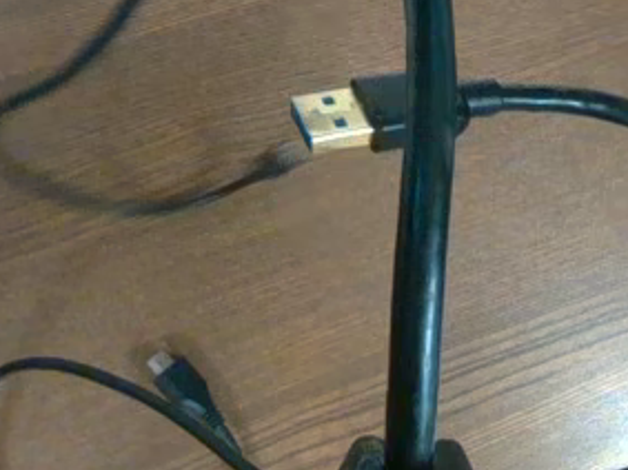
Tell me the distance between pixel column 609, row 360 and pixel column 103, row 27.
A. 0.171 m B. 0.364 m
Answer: B. 0.364 m
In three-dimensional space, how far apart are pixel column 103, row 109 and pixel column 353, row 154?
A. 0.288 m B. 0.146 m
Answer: B. 0.146 m
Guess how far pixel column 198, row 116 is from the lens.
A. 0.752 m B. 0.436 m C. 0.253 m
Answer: B. 0.436 m
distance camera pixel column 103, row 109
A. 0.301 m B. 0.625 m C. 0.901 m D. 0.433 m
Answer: D. 0.433 m
